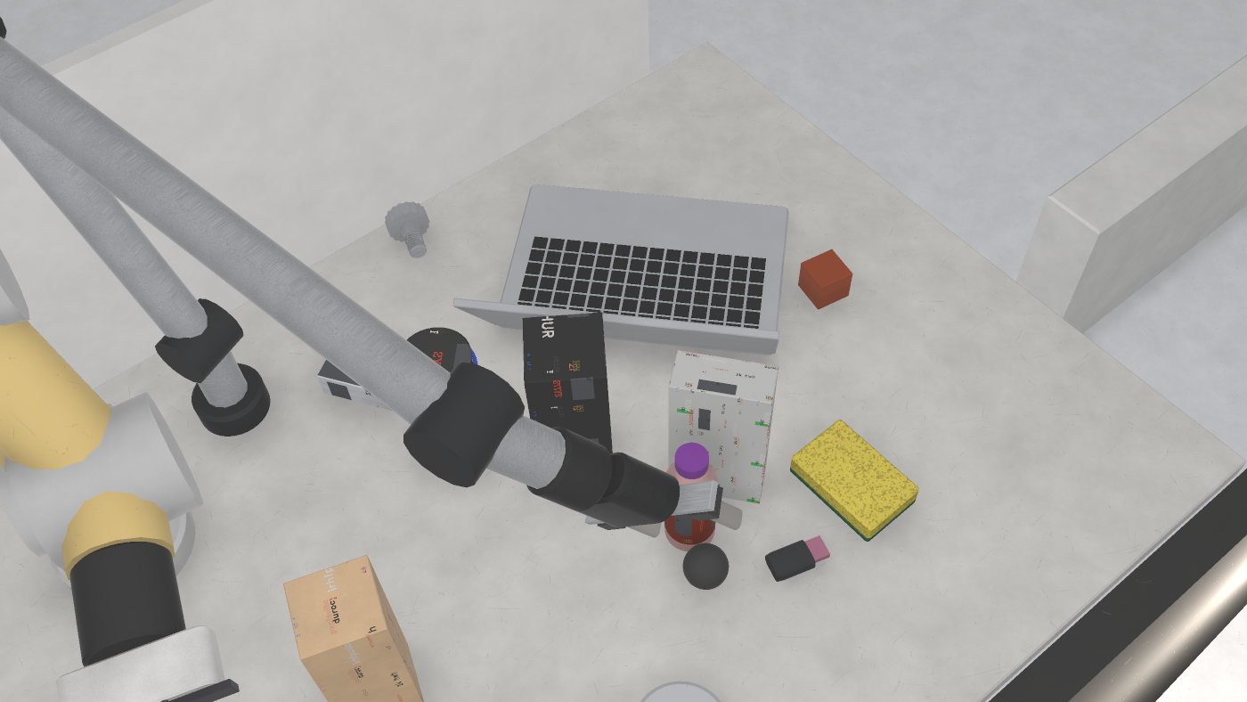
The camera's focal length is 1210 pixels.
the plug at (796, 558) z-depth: 1.13 meters
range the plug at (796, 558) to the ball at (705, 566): 0.09 meters
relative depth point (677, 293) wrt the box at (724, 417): 0.25 meters
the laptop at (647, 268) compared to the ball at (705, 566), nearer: the ball
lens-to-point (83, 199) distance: 1.03 meters
